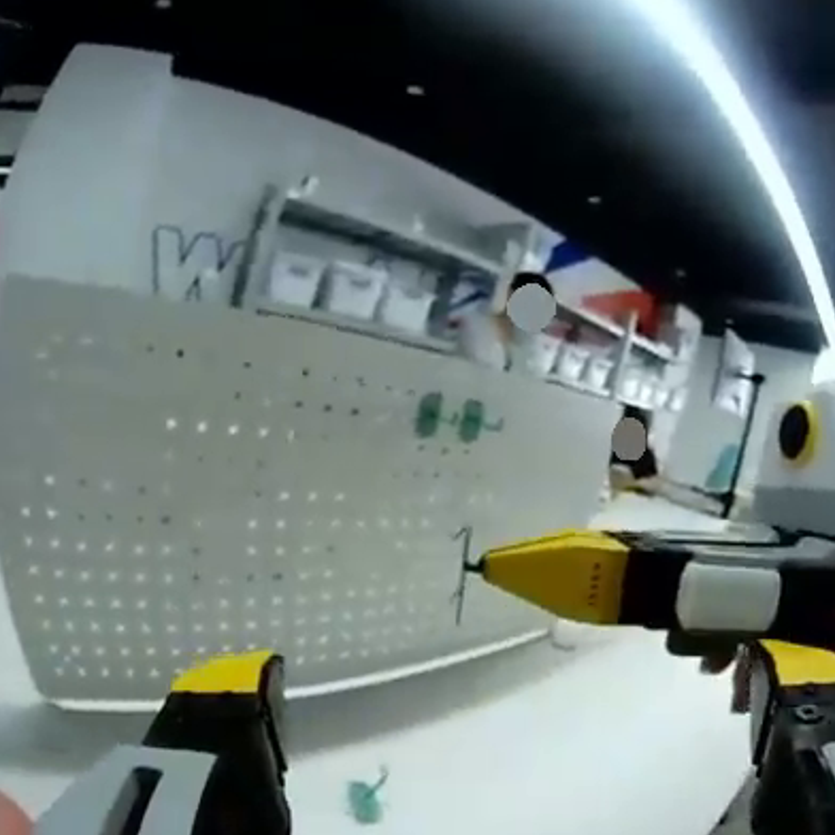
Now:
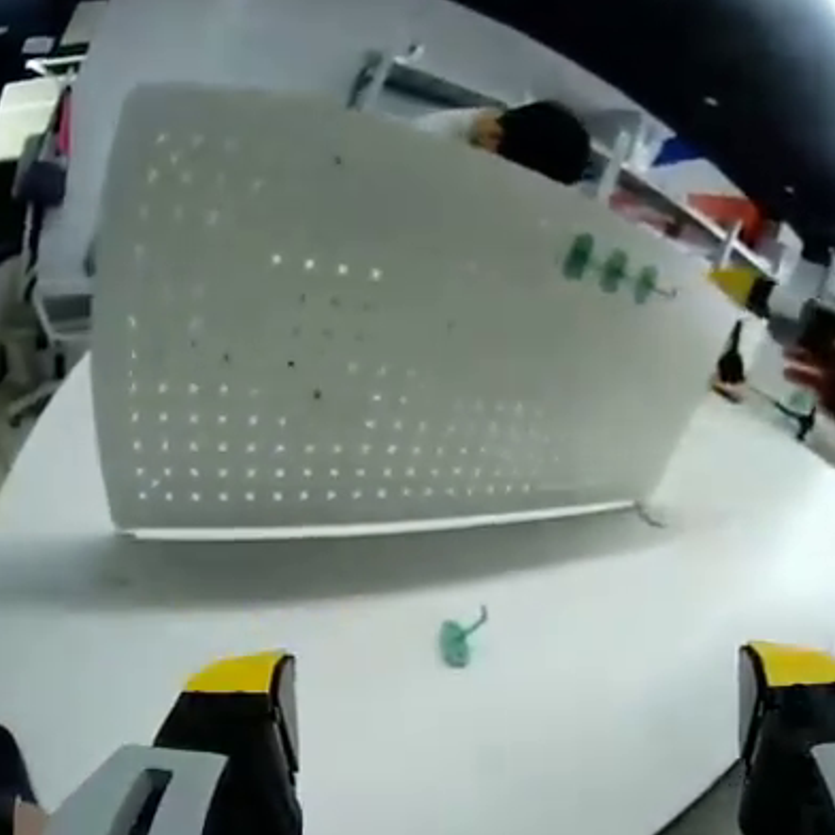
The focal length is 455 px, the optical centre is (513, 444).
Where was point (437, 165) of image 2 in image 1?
[281, 337]
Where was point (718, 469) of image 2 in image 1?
hidden
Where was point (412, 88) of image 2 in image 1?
[308, 221]
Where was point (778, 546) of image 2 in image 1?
hidden
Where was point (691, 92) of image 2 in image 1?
[575, 195]
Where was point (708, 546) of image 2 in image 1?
[627, 654]
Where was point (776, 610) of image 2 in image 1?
[708, 701]
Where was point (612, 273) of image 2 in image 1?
[470, 422]
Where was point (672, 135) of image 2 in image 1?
[561, 239]
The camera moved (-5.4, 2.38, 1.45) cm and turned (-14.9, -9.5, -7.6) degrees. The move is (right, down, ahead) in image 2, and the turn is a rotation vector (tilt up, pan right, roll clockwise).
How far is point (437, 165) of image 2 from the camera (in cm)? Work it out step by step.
In image 1: (281, 337)
Lens distortion: too large to triangulate
Estimated depth ≈ 28.5 cm
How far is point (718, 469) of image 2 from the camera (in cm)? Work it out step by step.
In image 1: hidden, so can't triangulate
Estimated depth ≈ 100.1 cm
